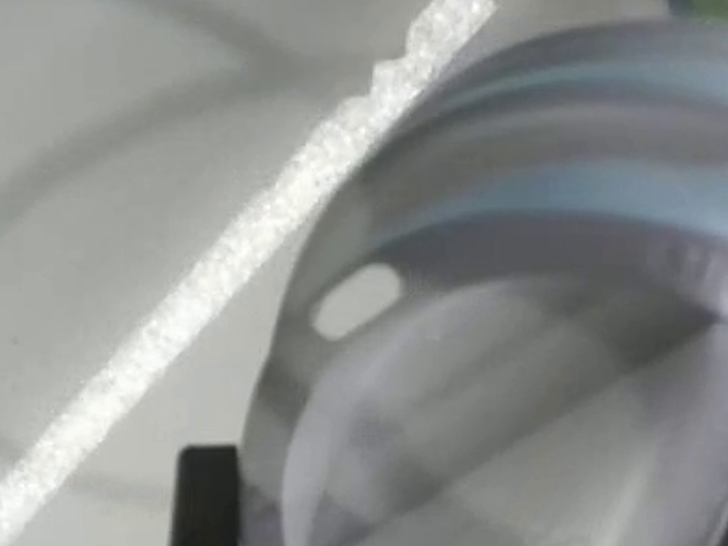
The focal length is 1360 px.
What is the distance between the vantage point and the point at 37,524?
0.300 meters

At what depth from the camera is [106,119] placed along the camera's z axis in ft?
0.883

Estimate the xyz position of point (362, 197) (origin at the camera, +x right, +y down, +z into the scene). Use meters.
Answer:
(-0.001, -0.009, 0.167)

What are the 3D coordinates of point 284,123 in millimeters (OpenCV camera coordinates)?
(-17, -30, 277)

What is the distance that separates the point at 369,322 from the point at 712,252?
0.041 m

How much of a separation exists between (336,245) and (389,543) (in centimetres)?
4.0

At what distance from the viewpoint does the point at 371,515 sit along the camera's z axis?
0.174m

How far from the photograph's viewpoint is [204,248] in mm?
283

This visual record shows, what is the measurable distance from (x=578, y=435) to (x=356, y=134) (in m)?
0.123

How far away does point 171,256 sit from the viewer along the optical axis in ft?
0.927

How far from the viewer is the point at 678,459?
6.80 inches

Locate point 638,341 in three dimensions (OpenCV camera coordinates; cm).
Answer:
(3.3, 0.8, 16.7)

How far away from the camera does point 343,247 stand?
0.167 m

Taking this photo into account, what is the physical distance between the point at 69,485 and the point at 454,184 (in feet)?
0.542

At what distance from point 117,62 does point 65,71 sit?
0.034 feet

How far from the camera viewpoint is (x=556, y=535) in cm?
17.6

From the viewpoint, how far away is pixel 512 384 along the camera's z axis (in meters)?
0.170
